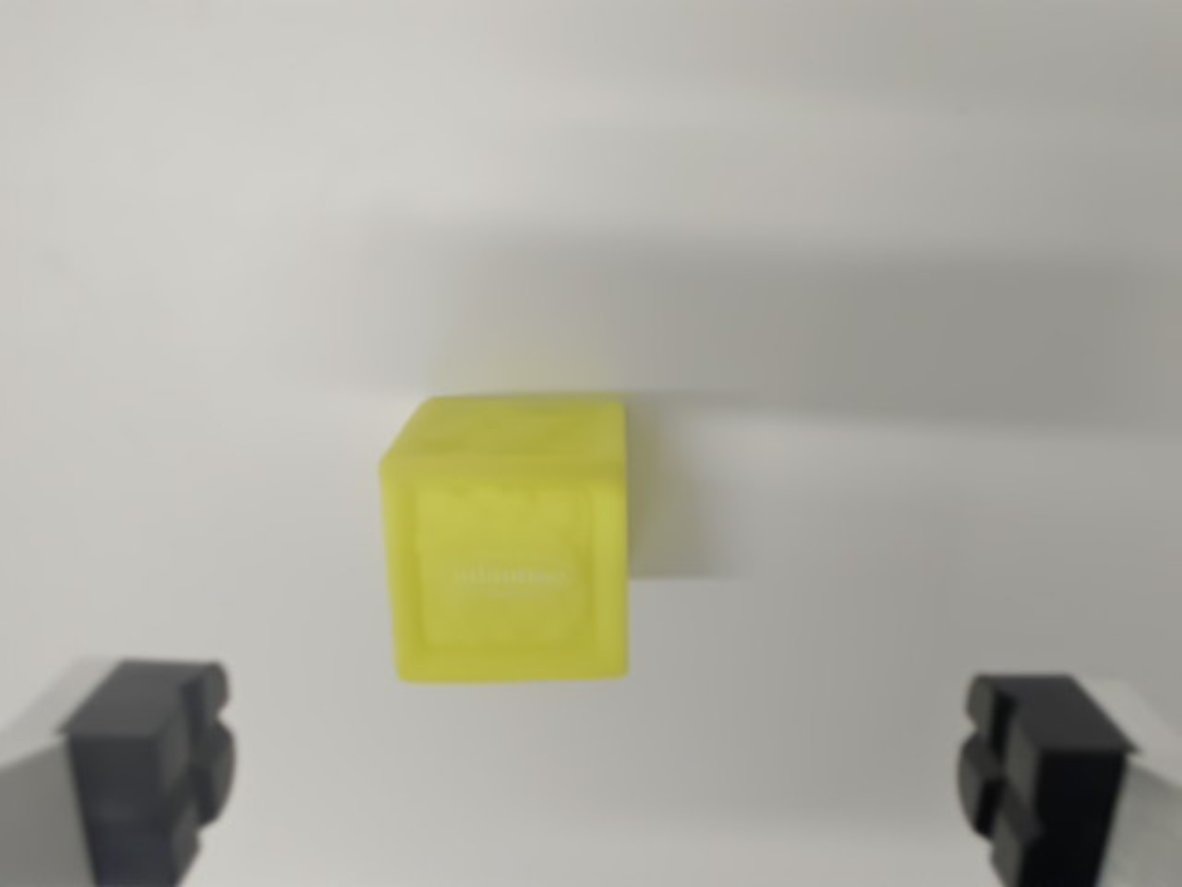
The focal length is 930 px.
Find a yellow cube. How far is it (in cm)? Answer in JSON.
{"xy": [503, 488], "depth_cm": 20.1}
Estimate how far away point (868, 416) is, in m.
0.250
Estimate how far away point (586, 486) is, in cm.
20.0
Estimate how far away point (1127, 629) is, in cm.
26.4
